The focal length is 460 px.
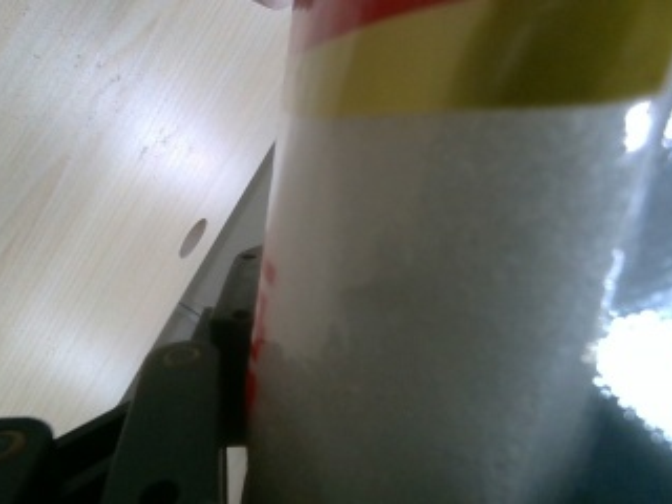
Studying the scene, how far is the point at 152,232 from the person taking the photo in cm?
39.7

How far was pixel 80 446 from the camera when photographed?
0.223 ft

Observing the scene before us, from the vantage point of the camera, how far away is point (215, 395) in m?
0.07

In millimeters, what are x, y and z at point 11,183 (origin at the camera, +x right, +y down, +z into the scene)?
(-154, -32, 205)

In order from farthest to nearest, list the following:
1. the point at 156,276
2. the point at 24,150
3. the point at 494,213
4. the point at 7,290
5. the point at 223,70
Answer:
the point at 156,276
the point at 223,70
the point at 7,290
the point at 24,150
the point at 494,213

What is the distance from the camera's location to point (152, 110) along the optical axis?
28.8 centimetres

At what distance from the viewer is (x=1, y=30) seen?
15.9 centimetres

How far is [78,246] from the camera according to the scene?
292 millimetres

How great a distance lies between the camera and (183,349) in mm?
81

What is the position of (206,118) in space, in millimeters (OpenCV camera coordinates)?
(-108, -111, 374)

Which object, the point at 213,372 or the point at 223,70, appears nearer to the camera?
the point at 213,372

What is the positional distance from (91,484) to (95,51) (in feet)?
0.69

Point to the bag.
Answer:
(446, 316)

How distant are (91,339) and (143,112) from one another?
0.23 m

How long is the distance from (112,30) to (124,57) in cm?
2.1

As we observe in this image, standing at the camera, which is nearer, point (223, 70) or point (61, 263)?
point (61, 263)

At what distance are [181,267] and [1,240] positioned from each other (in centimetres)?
32.4

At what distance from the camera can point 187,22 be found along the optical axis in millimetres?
271
